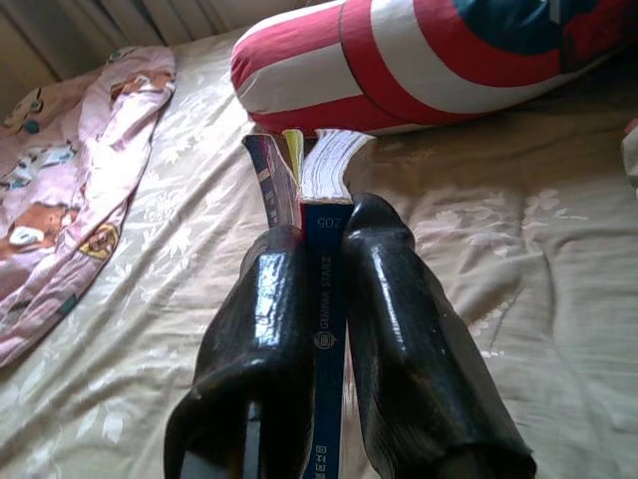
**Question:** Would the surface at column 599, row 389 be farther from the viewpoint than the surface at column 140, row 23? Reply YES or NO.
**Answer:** NO

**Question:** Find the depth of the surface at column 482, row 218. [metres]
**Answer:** about 0.497 m

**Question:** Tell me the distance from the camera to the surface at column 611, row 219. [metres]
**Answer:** about 0.434 m

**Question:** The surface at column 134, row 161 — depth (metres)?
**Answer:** about 0.838 m

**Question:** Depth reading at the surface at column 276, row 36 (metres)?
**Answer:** about 0.624 m

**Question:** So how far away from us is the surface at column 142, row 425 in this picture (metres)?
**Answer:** about 0.448 m

